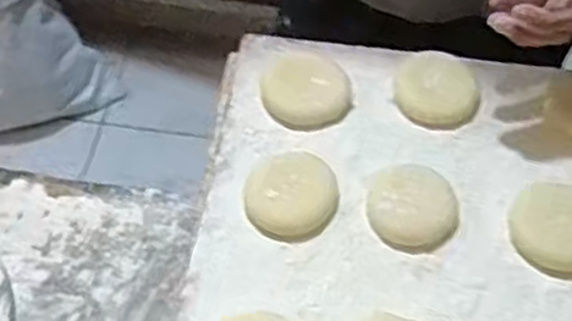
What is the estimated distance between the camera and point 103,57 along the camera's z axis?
1637 mm

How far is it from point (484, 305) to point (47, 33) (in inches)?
47.65

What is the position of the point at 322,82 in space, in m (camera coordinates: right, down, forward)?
(0.028, -0.060, 0.604)

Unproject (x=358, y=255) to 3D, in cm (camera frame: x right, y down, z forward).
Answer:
(4.9, 6.5, 53.1)

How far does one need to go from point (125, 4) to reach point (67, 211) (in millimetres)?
1128

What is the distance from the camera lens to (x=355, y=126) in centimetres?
59.4

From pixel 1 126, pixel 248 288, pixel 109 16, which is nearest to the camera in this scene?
pixel 248 288

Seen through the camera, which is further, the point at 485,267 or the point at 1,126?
the point at 1,126

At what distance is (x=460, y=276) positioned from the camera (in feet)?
1.715

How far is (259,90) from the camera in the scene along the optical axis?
1.986ft

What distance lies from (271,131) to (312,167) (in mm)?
55

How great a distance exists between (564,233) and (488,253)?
5.4 cm

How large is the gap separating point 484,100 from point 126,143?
3.836 ft

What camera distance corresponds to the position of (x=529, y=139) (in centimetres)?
58.4

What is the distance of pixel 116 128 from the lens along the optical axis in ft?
5.459

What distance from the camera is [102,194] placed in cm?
66.4

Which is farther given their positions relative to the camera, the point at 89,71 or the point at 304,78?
the point at 89,71

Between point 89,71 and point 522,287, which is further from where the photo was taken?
point 89,71

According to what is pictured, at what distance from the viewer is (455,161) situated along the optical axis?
1.890 ft

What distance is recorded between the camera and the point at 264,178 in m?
0.549

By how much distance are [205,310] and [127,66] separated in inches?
48.76

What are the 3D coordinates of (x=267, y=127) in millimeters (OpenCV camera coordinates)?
(-14, -25, 592)

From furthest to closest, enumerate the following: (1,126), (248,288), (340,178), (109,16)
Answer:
(109,16) → (1,126) → (340,178) → (248,288)
